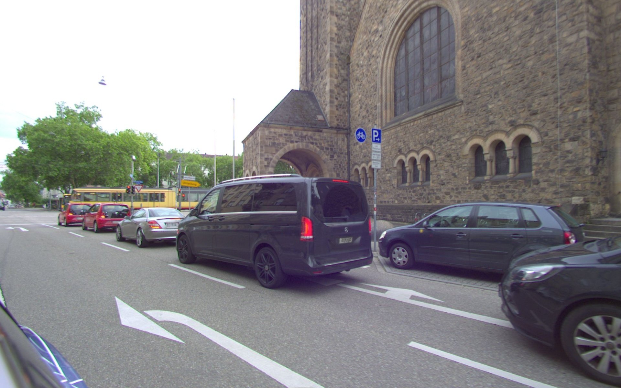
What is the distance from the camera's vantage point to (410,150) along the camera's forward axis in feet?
60.2

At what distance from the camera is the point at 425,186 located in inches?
681

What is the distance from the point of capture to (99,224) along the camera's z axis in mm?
15499

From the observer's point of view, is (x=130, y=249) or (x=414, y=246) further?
(x=130, y=249)

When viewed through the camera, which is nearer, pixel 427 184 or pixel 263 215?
pixel 263 215

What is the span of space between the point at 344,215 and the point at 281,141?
18627 mm

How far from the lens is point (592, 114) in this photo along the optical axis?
33.7 ft

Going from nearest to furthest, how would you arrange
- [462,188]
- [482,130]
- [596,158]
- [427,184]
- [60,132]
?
1. [596,158]
2. [482,130]
3. [462,188]
4. [427,184]
5. [60,132]

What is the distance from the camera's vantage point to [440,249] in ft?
20.7

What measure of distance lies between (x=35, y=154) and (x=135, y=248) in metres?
68.7

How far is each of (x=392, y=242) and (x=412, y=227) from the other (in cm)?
57

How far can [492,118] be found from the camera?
1354cm

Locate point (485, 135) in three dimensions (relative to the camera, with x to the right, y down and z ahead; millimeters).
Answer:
(7697, -2382, 13830)

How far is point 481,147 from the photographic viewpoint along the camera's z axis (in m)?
14.6

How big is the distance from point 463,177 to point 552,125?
4.12 metres

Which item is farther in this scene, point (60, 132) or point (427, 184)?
point (60, 132)

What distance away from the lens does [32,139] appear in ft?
189

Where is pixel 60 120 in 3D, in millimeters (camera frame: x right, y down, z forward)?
(-52216, -14959, 68696)

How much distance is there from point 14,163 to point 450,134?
72247mm

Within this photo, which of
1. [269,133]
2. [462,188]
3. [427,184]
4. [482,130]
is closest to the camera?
[482,130]

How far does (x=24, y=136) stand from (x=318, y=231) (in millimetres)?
87430

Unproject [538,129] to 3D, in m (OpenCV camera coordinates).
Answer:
(8.45, -2.22, 11.72)

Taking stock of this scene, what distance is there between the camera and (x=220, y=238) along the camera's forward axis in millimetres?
6473
